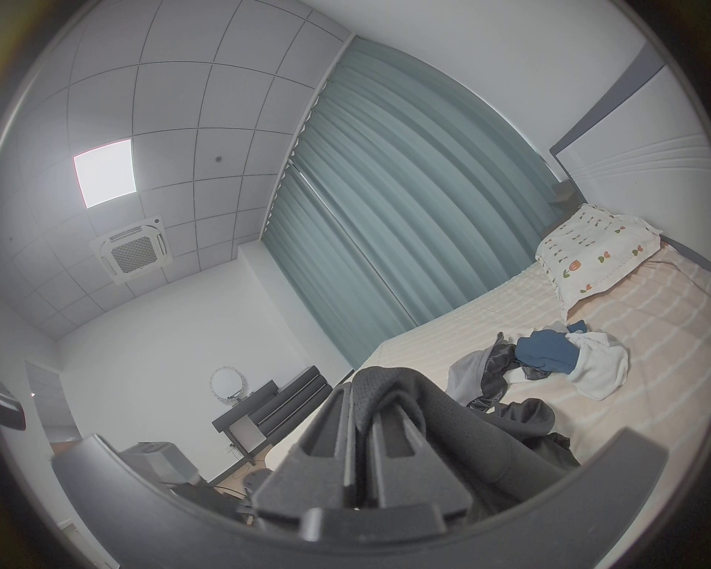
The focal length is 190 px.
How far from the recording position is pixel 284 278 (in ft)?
10.545

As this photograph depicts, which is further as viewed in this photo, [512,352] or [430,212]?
[430,212]

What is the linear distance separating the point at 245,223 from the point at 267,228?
427mm

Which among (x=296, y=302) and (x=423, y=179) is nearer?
(x=423, y=179)

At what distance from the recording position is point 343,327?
107.80 inches

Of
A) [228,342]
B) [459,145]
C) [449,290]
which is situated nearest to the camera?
[459,145]

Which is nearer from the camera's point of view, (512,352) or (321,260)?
(512,352)

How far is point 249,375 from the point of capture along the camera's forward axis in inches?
97.55

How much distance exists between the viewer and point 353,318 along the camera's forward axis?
2509 millimetres

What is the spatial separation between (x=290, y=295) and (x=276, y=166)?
1.980 metres

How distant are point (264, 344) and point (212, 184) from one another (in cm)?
238.0

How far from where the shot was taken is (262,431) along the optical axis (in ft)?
6.373

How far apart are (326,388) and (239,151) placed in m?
3.330

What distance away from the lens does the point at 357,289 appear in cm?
227.0

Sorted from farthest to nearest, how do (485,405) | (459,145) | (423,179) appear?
1. (423,179)
2. (459,145)
3. (485,405)

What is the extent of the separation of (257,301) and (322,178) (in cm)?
229.2

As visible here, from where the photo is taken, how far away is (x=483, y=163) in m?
1.061

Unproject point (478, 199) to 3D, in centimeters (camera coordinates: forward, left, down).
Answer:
(118.4, -91.4, -62.4)

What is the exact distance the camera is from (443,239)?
4.809 ft

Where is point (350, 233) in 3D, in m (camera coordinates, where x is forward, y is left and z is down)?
(2.022, 0.041, -0.551)

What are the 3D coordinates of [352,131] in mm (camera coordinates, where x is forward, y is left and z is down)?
(1542, 19, -1473)

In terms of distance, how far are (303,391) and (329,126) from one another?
3359 millimetres

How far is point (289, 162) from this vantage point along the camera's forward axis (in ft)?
7.183
